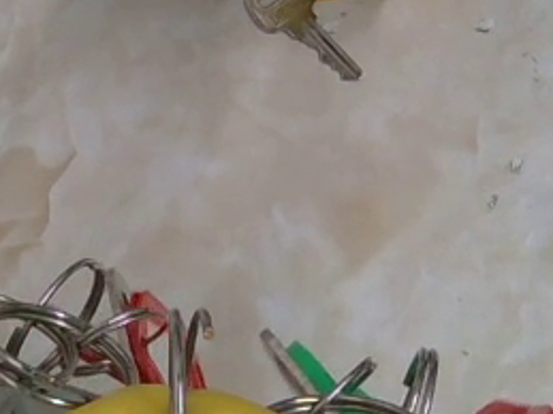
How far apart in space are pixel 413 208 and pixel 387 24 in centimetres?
7.2

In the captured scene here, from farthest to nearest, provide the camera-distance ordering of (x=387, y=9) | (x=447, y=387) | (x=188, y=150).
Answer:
1. (x=387, y=9)
2. (x=188, y=150)
3. (x=447, y=387)

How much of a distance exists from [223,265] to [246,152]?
0.136 ft

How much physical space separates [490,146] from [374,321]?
7.3 centimetres

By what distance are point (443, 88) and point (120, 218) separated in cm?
12.1

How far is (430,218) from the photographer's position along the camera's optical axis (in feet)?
0.933

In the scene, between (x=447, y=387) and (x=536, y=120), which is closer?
(x=447, y=387)

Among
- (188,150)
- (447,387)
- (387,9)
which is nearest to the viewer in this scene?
(447,387)

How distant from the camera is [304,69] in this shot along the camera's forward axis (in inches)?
12.00

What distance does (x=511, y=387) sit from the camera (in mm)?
265

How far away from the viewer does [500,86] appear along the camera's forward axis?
302 millimetres

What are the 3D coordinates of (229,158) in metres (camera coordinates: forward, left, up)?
(0.292, 0.017, 0.017)

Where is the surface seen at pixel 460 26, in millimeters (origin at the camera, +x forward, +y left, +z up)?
(311, -66, 66)

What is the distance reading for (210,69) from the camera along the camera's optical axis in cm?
30.5

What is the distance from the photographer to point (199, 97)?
0.986ft

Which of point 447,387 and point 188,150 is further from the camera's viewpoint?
point 188,150

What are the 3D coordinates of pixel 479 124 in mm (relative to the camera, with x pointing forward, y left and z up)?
(296, -69, 29)

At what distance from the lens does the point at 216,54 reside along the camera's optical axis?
1.008 ft

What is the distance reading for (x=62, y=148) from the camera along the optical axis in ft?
0.963

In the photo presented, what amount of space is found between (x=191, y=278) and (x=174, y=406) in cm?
19.0

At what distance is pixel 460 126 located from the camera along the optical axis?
0.296 m

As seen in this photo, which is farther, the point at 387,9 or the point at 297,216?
the point at 387,9

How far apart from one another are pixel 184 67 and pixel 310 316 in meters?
0.102
